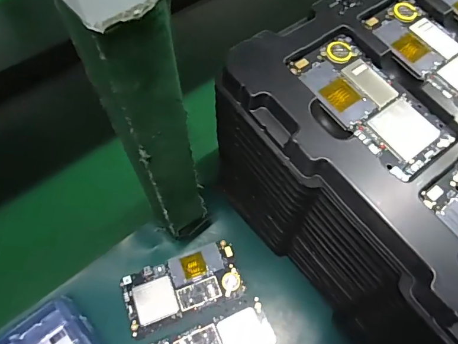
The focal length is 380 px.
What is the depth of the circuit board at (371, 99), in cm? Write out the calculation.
Opposite edges: (311, 50), (431, 161)
Physical span ≈ 12.4 cm
Span in the image = sqrt((431 - 311)^2 + (161 - 50)^2) = 163 px
Distance from the camera = focal length * physical span / span in the image = 380 * 12.4 / 163 = 28.9 cm
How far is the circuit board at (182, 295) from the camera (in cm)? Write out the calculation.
Opposite edges: (126, 310), (235, 265)
Physical span ≈ 12.8 cm
Span in the image = sqrt((235 - 126)^2 + (310 - 265)^2) = 118 px
Distance from the camera = focal length * physical span / span in the image = 380 * 12.8 / 118 = 41.2 cm
